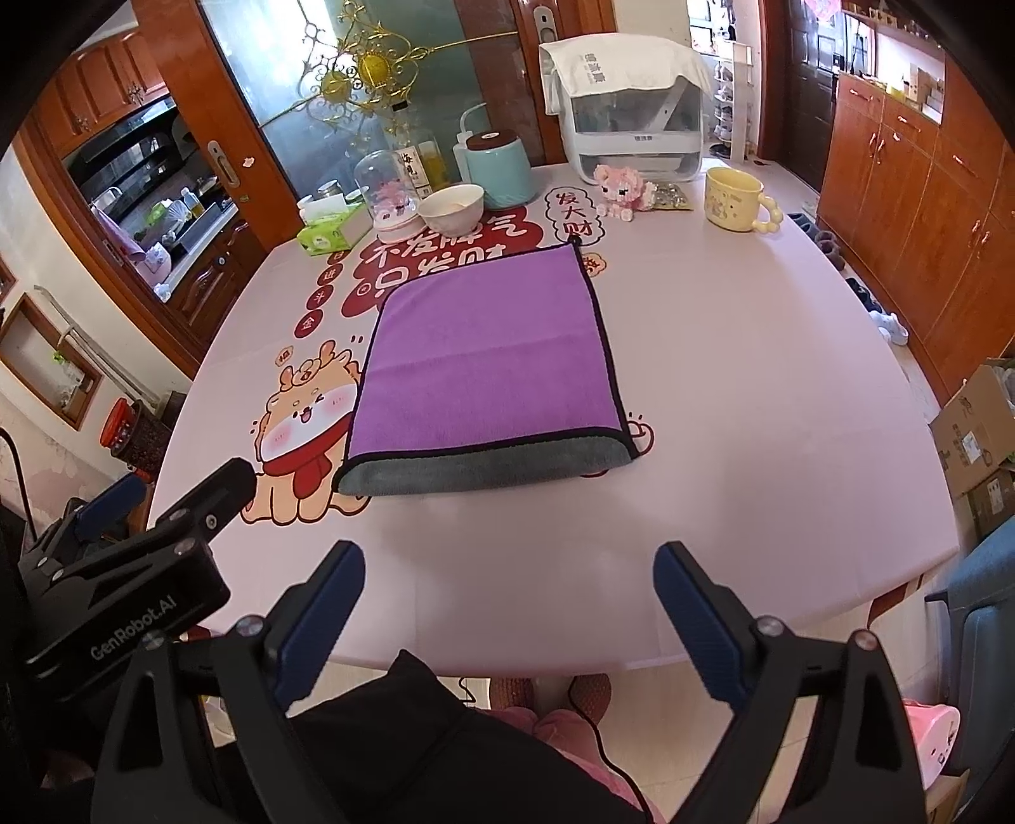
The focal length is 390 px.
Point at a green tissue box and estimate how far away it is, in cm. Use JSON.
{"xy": [336, 232], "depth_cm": 61.5}
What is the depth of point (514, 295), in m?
0.47
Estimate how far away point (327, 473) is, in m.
0.40
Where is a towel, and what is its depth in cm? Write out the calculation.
Pixel: (488, 385)
Opposite edges: (352, 413), (609, 350)
Size in pixels = sqrt((609 - 352)^2 + (413 - 350)^2) = 265 px
True size ≈ 29.6 cm
Depth = focal length * true size / size in pixels = 390 * 29.6 / 265 = 43.6 cm
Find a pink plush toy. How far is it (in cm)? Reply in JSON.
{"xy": [625, 190], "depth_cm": 48.7}
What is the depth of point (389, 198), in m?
0.57
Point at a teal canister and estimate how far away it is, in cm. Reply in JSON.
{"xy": [495, 164], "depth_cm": 52.2}
